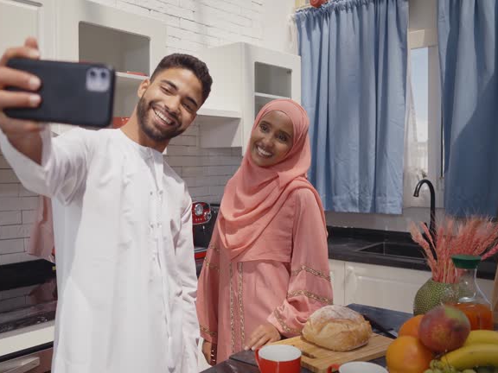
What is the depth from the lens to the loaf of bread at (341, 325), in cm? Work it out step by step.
Edge pixels: (301, 331), (372, 331)
True span across the view ≈ 16.5 cm
Span in pixels = 372 - 301 = 71 px
Focal length ≈ 500 px
Distance = focal length × true span / span in pixels = 500 × 16.5 / 71 = 116.2 cm
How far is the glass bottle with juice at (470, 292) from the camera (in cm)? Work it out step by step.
Edge pixels: (462, 254), (478, 329)
True span across the view ≈ 17.0 cm
Span in pixels = √((478 - 462)² + (329 - 254)²) = 77 px
Distance = focal length × true span / span in pixels = 500 × 17.0 / 77 = 110.4 cm
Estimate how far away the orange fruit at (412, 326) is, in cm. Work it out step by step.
Edge pixels: (398, 335), (423, 315)
True span across the view ≈ 6.4 cm
Span in pixels = √((423 - 398)² + (335 - 315)²) = 32 px
Distance = focal length × true span / span in pixels = 500 × 6.4 / 32 = 100.0 cm
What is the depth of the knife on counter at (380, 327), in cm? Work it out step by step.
Edge pixels: (363, 317), (396, 335)
True span across the view ≈ 10.0 cm
Span in pixels = √((396 - 363)² + (335 - 317)²) = 38 px
Distance = focal length × true span / span in pixels = 500 × 10.0 / 38 = 131.6 cm
